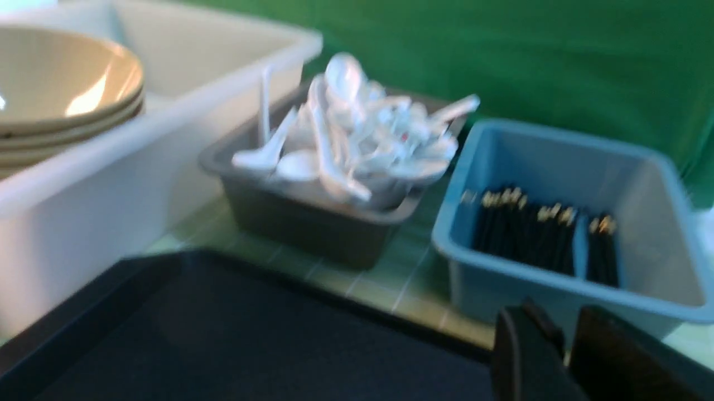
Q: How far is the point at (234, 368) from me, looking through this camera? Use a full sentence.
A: Seen from the camera, the point at (234, 368) lies at a depth of 403 mm.
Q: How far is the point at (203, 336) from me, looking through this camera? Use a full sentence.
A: Seen from the camera, the point at (203, 336) lies at a depth of 428 mm.
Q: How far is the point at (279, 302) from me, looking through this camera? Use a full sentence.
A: Seen from the camera, the point at (279, 302) lies at a depth of 464 mm.
